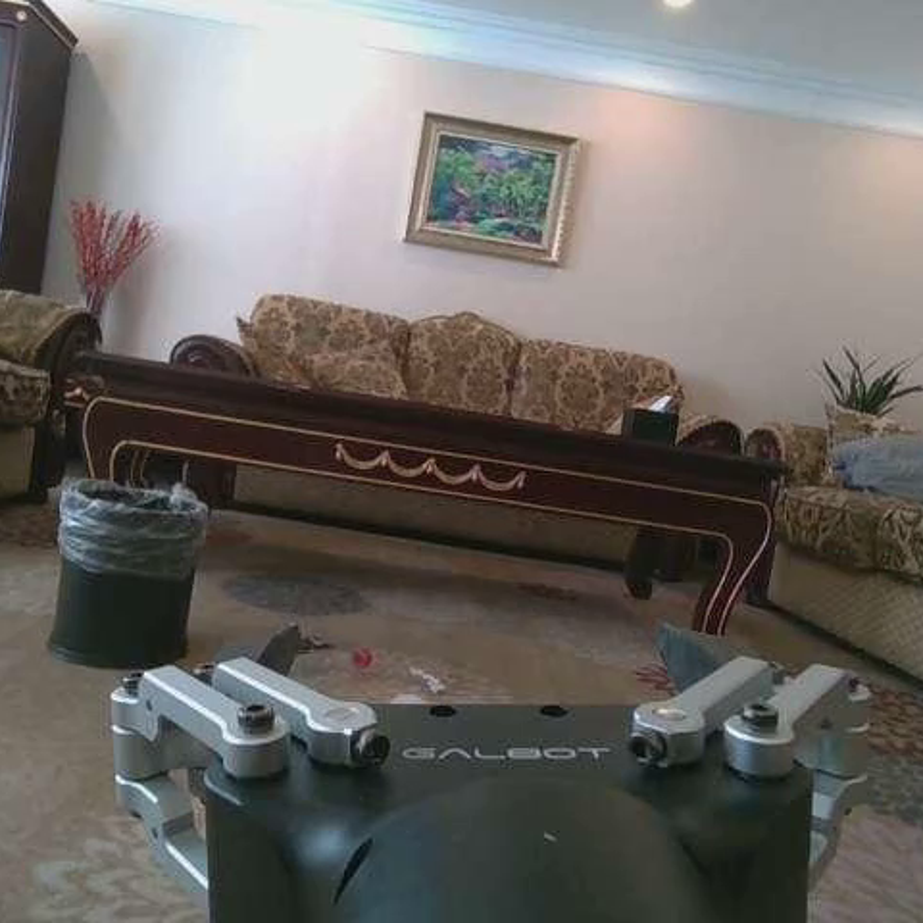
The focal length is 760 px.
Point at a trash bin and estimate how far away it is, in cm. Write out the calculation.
Position in the image: (129, 543)
Endpoints: (62, 569), (192, 580)
Size in pixels = √((192 - 62)² + (580 - 569)²) = 130 px
Real size ≈ 20.1 cm
Distance = focal length · real size / size in pixels = 760 · 20.1 / 130 = 117.5 cm
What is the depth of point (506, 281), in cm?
384.1
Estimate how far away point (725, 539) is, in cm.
181.4
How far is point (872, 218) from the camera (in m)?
3.83
